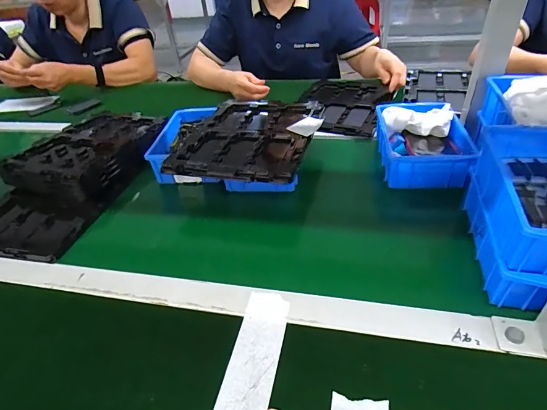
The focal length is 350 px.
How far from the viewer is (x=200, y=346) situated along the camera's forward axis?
1.324 ft

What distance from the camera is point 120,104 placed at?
103.6cm

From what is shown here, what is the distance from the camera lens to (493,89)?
577 mm

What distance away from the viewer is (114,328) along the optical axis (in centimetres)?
43.5

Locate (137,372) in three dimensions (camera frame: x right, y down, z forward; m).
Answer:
(-0.150, 0.185, 0.391)

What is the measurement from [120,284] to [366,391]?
1.137 feet

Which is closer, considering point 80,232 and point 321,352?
point 321,352

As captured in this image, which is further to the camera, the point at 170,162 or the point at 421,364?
the point at 170,162

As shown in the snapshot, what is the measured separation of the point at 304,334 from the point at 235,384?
0.09 meters

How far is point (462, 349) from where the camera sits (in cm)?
36.5

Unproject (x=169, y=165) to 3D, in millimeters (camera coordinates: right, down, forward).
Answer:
(-173, -66, 586)

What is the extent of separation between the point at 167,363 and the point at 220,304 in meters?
0.09

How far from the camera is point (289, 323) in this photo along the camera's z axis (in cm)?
40.9

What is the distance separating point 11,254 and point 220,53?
2.737ft

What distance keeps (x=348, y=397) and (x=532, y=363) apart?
18.3 centimetres

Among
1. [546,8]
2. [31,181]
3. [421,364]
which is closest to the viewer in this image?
[421,364]

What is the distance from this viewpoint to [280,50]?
105.9 cm

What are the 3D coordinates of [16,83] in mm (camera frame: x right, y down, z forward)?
(-792, -374, 1091)

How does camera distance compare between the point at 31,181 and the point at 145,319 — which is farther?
the point at 31,181

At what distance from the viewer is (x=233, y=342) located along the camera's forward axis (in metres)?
0.40

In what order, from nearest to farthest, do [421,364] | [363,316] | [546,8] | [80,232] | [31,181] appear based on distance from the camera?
[421,364] < [363,316] < [80,232] < [31,181] < [546,8]

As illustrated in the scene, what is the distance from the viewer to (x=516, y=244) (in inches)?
13.64

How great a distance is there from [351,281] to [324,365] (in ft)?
0.93
